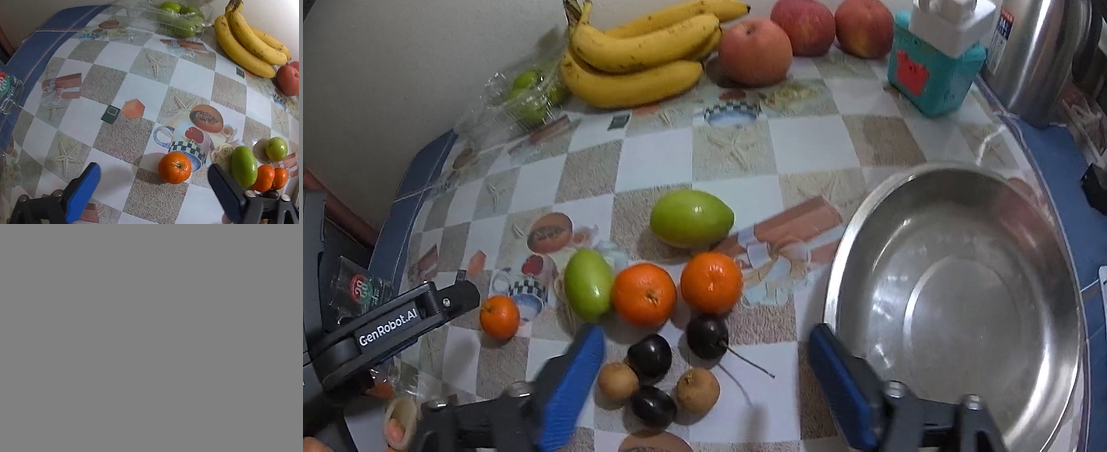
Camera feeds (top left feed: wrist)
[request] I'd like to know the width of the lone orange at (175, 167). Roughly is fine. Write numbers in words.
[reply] four centimetres
